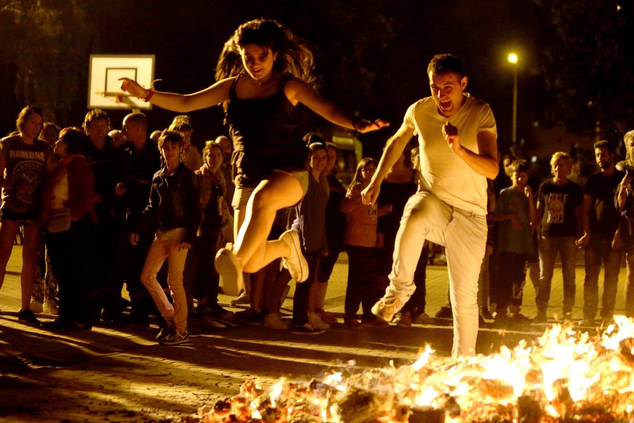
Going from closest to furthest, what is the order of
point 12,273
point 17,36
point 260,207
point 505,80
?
point 260,207 → point 12,273 → point 17,36 → point 505,80

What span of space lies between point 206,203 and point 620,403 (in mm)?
6115

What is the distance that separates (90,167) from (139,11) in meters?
22.3

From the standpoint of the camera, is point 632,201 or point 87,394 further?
point 632,201

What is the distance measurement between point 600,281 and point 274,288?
819cm

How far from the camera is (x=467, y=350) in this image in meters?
5.91

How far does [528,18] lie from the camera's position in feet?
124

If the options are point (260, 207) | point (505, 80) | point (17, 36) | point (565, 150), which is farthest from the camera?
point (565, 150)

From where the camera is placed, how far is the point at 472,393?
4.88m

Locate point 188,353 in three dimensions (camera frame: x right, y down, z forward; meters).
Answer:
(-1.22, 1.35, 7.71)

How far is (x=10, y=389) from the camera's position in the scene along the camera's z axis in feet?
19.9

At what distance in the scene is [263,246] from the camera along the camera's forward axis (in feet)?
18.8

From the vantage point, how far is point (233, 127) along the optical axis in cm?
584

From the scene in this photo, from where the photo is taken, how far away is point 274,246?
5.91 metres

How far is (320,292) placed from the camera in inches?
397

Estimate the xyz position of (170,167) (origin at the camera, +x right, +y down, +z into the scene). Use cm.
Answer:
(-150, -45, 829)

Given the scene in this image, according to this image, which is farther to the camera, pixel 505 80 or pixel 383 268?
pixel 505 80

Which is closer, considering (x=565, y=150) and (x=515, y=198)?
(x=515, y=198)

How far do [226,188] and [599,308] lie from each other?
18.9 ft

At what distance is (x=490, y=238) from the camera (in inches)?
420

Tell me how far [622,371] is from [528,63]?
3505 centimetres

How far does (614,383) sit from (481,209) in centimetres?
152

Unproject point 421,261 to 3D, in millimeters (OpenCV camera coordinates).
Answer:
(1303, 615, 10047)
